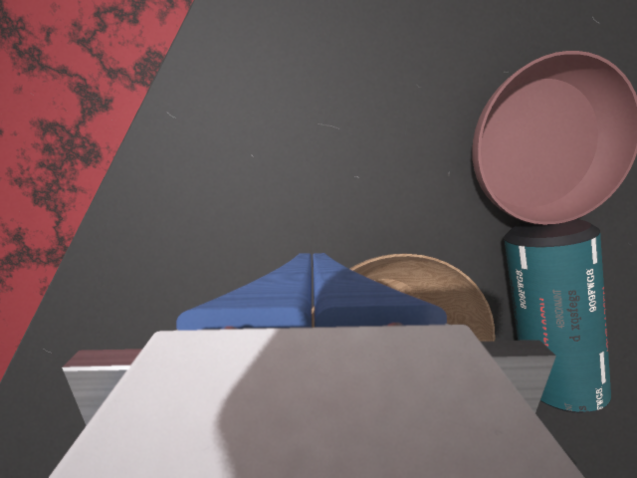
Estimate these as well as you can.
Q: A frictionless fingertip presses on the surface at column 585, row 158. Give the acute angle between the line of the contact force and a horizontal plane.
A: 90 degrees
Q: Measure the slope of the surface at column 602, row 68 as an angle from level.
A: 81 degrees
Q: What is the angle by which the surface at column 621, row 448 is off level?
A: 0 degrees
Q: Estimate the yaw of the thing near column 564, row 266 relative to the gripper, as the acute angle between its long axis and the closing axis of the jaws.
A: 76 degrees
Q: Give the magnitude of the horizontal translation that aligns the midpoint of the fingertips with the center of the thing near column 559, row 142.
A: 17.7 centimeters
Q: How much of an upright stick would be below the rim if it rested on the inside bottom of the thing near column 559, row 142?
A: 2.0 centimeters
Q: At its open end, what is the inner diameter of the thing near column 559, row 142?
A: 10.7 centimeters
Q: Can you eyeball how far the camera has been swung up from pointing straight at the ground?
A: 12 degrees
